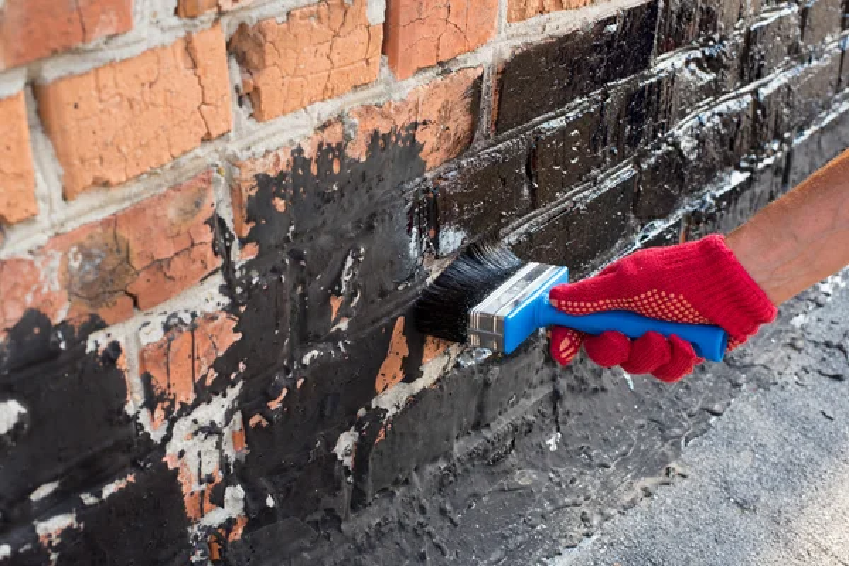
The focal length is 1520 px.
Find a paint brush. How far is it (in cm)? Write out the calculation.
Pixel: (524, 307)
Edges: (425, 290), (728, 338)
Apparent span = sqrt((728 - 425)**2 + (338 - 290)**2) = 307 px
True span ~ 25.2 cm
Distance from the camera = focal length * true span / apparent span = 1520 * 25.2 / 307 = 124.8 cm
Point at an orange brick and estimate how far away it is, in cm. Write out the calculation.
Pixel: (419, 108)
Edges: (232, 187), (478, 91)
Apparent span = sqrt((478 - 232)**2 + (187 - 91)**2) = 264 px
True span ~ 20.6 cm
Distance from the camera = focal length * true span / apparent span = 1520 * 20.6 / 264 = 118.6 cm
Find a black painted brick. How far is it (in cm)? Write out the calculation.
Pixel: (585, 227)
Edges: (536, 261), (636, 183)
Apparent span = sqrt((636 - 536)**2 + (261 - 183)**2) = 127 px
True span ~ 11.9 cm
Distance from the camera = focal length * true span / apparent span = 1520 * 11.9 / 127 = 142.4 cm
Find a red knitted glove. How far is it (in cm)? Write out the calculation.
Pixel: (662, 299)
Edges: (552, 333), (756, 285)
Apparent span = sqrt((756 - 552)**2 + (333 - 285)**2) = 210 px
True span ~ 16.1 cm
Distance from the camera = focal length * true span / apparent span = 1520 * 16.1 / 210 = 116.5 cm
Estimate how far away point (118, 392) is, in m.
1.009
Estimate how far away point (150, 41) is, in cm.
96.2
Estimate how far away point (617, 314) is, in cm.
119.9
